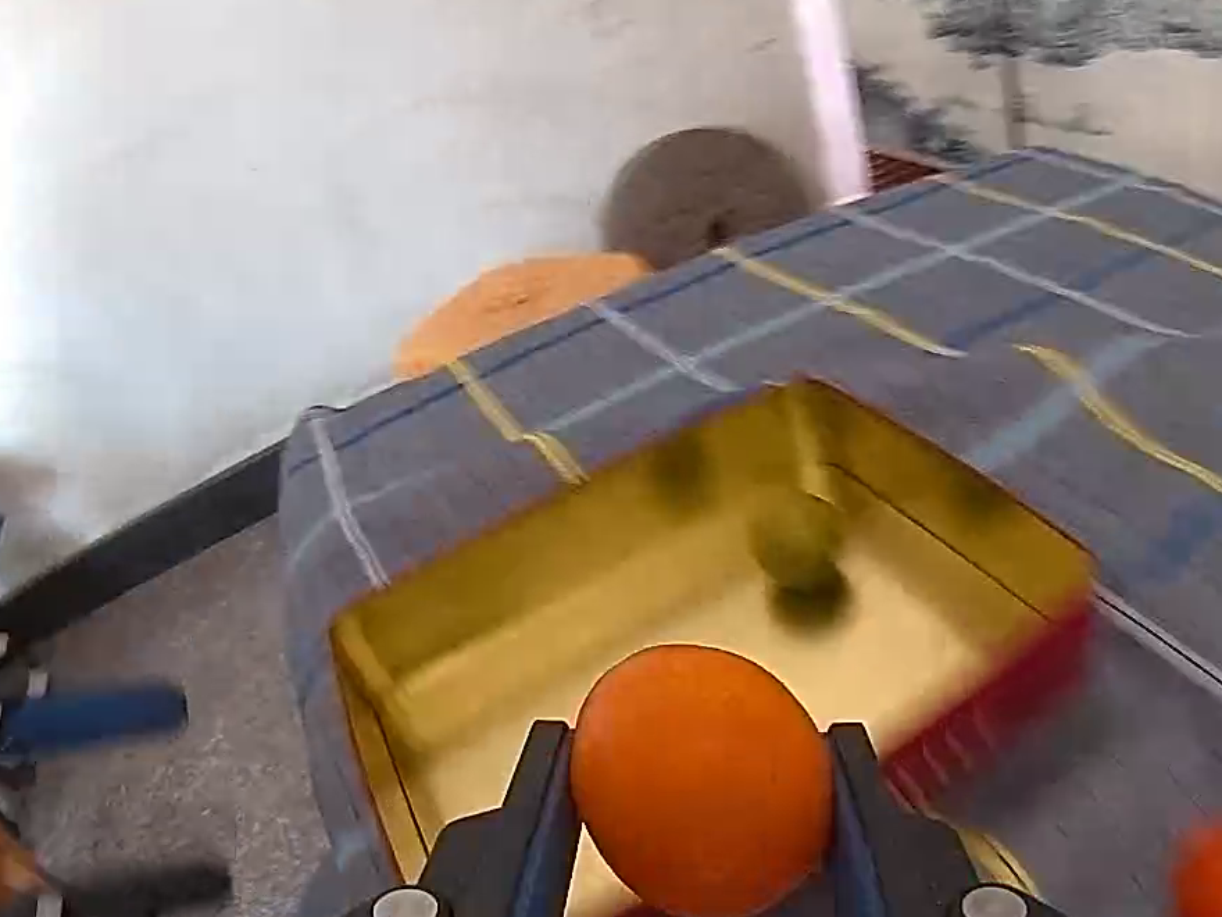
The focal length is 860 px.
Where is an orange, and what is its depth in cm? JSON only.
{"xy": [697, 764], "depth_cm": 10.2}
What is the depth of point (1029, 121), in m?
1.302
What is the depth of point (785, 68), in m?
1.711
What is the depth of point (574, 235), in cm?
173.1
